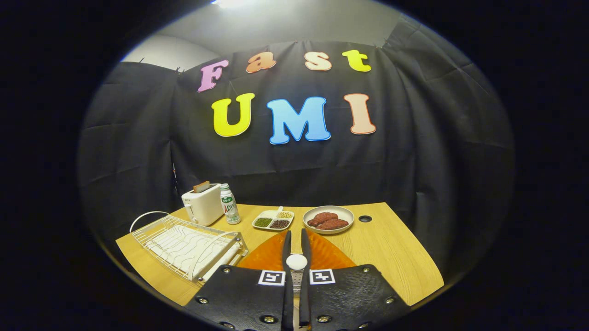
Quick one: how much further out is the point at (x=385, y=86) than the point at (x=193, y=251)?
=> by 367 mm
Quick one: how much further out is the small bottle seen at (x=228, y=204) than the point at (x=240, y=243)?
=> by 150 mm
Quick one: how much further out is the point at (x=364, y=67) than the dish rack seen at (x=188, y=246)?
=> by 347 mm
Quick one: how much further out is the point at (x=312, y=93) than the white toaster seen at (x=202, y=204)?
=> by 261 mm
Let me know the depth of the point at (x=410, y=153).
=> Around 737 mm.
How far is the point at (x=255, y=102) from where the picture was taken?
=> 776 mm from the camera.
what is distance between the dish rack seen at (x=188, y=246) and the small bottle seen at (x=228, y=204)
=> Roughly 263 mm.
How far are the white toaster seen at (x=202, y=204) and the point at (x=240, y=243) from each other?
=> About 257 mm, straight-line.
